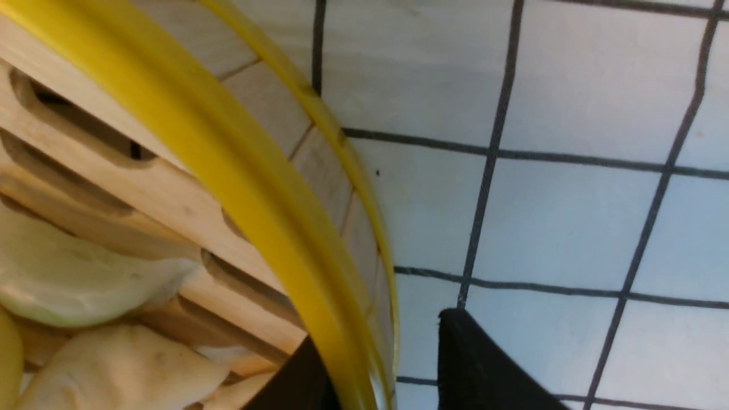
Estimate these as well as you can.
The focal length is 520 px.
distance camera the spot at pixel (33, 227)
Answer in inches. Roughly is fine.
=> Approximately 5 in
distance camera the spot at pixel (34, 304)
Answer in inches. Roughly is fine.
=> Approximately 4 in
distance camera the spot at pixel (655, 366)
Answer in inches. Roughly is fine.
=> Approximately 7 in
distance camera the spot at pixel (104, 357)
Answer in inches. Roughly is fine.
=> Approximately 5 in
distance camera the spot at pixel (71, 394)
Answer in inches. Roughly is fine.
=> Approximately 5 in
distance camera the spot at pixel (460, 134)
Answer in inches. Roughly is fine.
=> Approximately 5 in
